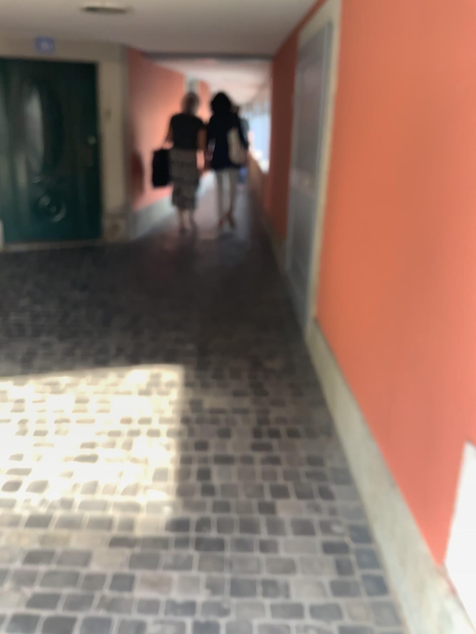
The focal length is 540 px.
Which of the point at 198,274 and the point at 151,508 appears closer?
the point at 151,508

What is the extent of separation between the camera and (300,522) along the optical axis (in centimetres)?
201

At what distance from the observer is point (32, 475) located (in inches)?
86.6

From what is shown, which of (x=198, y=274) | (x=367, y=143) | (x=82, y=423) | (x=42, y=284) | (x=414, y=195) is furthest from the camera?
(x=198, y=274)

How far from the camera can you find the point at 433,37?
5.22ft

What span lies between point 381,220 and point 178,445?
4.30 ft

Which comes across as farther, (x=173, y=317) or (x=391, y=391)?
(x=173, y=317)

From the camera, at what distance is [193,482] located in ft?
7.21

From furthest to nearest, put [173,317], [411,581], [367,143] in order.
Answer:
[173,317] → [367,143] → [411,581]

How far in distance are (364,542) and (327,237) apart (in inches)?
68.4

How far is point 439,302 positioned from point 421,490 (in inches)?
21.7

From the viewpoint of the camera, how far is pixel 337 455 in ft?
7.89

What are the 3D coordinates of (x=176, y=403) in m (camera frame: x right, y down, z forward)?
(-0.31, 0.48, 2.78)

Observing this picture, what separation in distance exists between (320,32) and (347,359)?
216cm

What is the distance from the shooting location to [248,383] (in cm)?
301

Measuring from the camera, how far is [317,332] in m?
3.31

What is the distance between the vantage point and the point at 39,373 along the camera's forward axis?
3.04 meters

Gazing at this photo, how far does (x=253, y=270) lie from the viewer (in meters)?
5.00

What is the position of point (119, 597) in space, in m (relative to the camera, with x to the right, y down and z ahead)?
(-0.37, 0.89, 1.68)

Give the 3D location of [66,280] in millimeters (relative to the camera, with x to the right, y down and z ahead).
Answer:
(-1453, -258, 4621)

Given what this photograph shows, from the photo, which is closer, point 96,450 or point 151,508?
point 151,508

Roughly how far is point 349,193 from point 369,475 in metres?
1.32

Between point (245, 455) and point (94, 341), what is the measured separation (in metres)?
1.50
